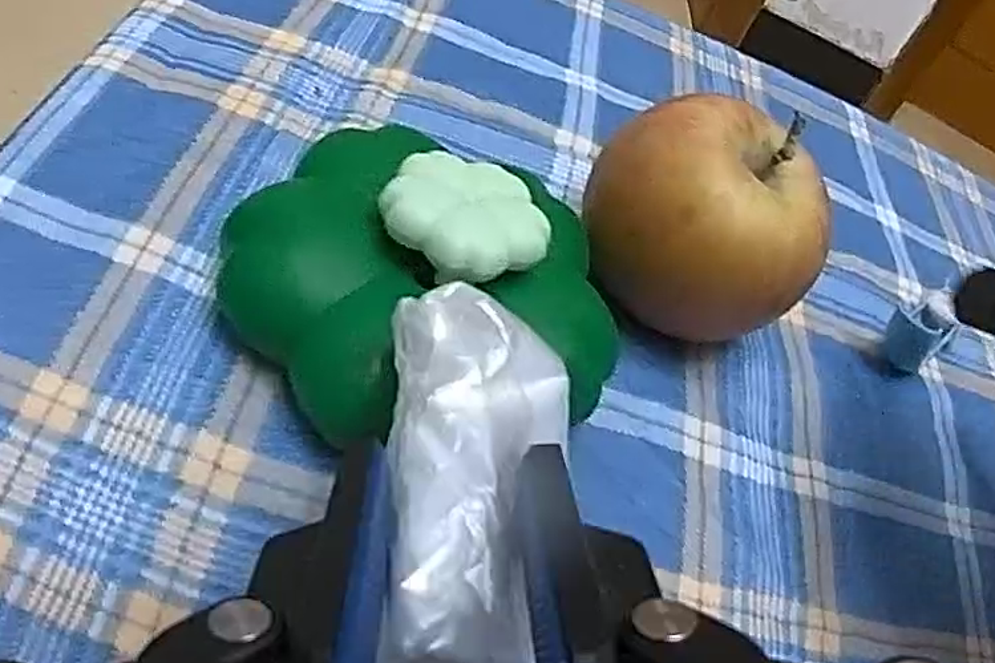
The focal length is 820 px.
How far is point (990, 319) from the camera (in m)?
0.193
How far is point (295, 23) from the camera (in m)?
0.277
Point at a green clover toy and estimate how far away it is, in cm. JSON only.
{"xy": [314, 281], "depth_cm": 16.9}
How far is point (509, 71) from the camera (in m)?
0.299
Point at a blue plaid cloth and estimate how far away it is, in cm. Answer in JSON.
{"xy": [33, 460], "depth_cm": 14.5}
